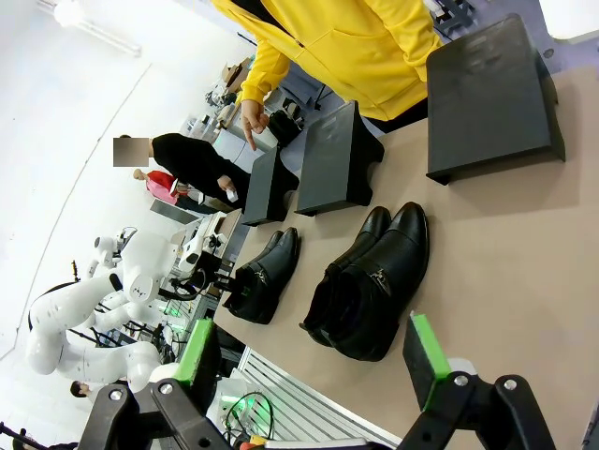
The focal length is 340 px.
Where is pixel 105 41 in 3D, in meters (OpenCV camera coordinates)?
(-3.607, -3.507, 4.835)

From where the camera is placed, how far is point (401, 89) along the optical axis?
2.781ft

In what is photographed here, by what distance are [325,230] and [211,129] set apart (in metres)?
5.013

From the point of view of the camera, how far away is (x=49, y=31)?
414.7 centimetres

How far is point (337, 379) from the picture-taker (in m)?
0.551

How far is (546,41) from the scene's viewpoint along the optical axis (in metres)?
1.420

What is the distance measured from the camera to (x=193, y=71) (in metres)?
5.593

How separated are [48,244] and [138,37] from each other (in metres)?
3.886

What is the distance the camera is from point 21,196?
12.931ft

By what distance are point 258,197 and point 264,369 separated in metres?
0.566

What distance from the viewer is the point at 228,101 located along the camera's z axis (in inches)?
201.14

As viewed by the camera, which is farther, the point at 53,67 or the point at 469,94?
the point at 53,67

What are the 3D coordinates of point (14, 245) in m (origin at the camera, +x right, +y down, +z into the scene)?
(-4.300, 0.205, 3.794)

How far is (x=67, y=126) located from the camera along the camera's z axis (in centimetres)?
446.1

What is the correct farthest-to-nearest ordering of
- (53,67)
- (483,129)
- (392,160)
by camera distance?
(53,67) > (392,160) > (483,129)

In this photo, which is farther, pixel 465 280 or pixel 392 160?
pixel 392 160

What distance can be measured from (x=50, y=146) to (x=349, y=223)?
18.343 feet

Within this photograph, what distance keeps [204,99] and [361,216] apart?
6.159 metres

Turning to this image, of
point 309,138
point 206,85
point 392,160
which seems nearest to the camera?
point 392,160

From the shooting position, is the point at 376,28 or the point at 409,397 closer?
the point at 409,397

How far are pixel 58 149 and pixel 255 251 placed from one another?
16.798ft

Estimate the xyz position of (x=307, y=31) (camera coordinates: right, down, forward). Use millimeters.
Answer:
(18, -504, 753)

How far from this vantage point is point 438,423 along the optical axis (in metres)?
0.078
